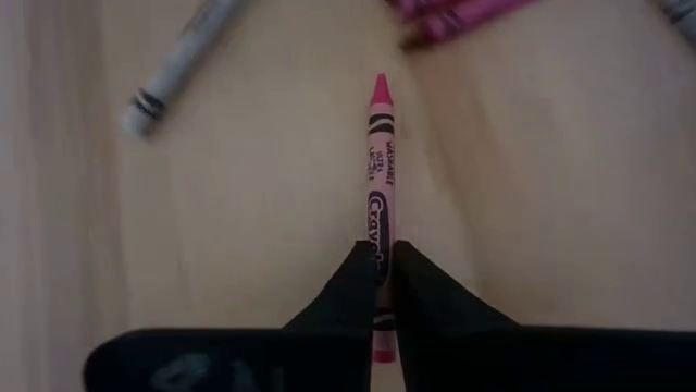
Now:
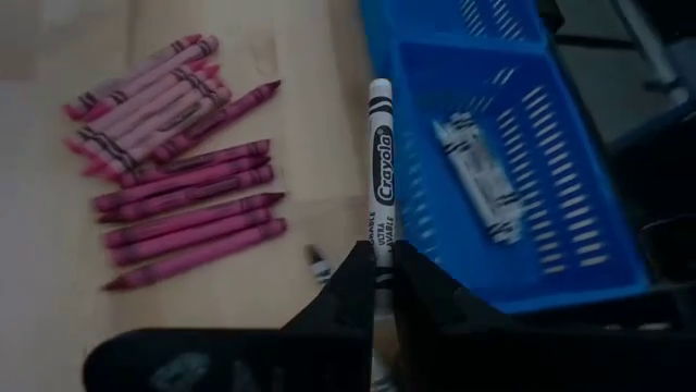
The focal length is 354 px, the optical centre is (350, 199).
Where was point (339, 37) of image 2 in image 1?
out of view
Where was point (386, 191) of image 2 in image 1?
moved
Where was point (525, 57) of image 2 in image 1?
out of view
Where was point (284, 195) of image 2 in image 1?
out of view
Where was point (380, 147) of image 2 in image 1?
moved
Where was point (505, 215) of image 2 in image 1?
out of view
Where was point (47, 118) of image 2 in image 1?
out of view
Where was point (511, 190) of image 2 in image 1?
out of view
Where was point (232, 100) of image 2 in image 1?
out of view
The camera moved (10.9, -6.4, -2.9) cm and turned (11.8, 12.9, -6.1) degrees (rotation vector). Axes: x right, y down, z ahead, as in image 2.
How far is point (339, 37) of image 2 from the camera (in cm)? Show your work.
In image 1: out of view, so can't triangulate
Estimated depth ≈ 26.1 cm
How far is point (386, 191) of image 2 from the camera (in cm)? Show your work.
In image 1: it moved, so can't triangulate
Estimated depth ≈ 10.5 cm
